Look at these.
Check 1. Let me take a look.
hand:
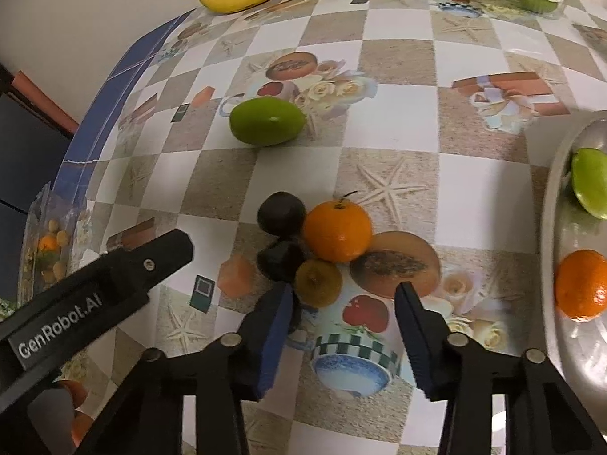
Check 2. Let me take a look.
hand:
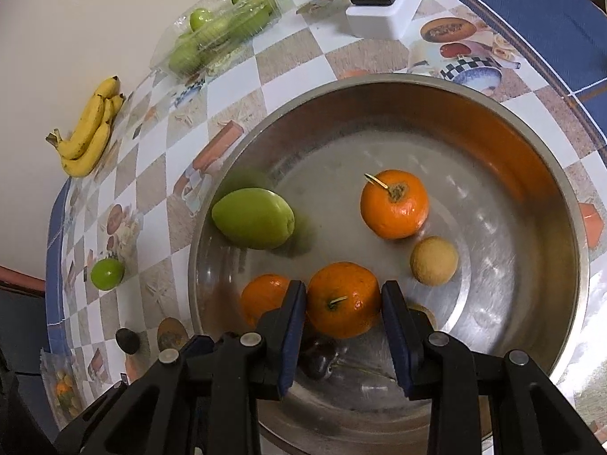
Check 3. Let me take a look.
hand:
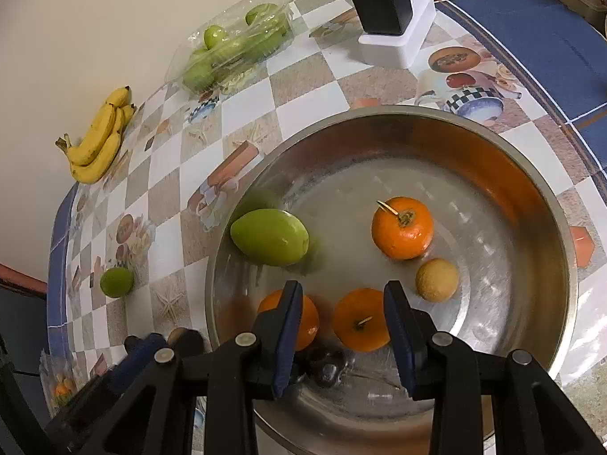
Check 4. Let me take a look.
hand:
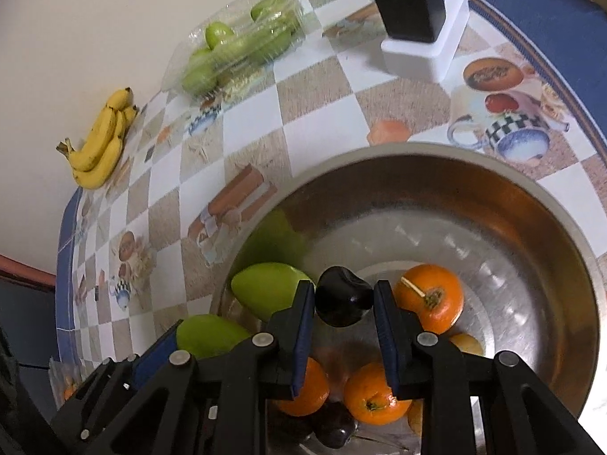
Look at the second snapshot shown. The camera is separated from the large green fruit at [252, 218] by 154 millimetres.
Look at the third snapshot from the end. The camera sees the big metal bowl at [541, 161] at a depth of 111 millimetres.
